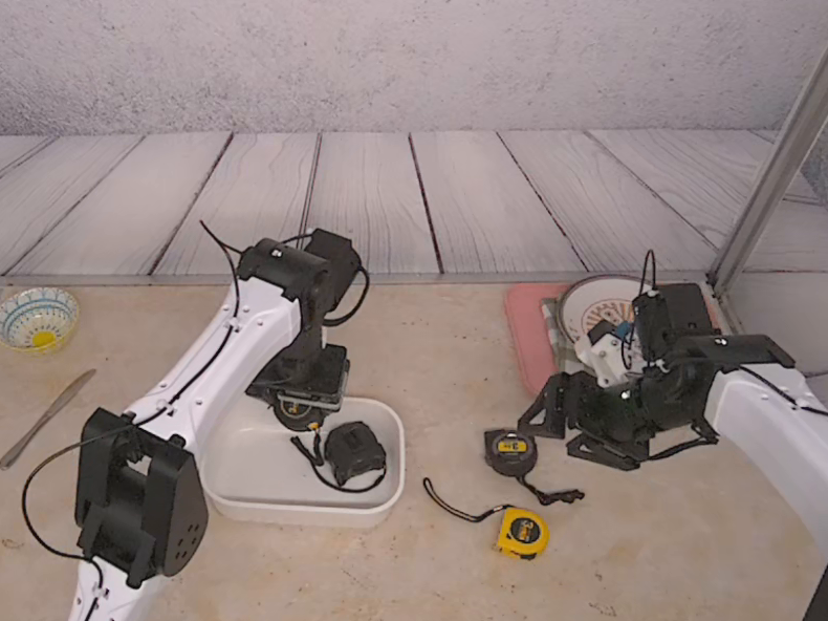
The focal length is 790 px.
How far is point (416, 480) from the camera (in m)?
1.009
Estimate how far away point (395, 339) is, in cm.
117.1
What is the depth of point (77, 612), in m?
0.641
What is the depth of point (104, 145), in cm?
110.2
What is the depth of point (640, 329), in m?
0.754
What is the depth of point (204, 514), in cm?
64.8
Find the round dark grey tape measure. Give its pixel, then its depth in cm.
(511, 453), 99.3 cm
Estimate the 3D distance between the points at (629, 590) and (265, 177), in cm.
71.6
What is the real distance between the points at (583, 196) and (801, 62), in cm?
30.8
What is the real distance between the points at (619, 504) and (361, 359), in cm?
39.7
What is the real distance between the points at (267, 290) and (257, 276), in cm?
1.9
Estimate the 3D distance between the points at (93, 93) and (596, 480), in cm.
82.0
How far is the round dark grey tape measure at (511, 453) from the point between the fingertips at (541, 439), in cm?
11.4
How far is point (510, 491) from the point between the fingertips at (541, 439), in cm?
13.6
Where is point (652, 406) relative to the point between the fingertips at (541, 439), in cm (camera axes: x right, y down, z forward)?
5.9, -4.9, -14.8
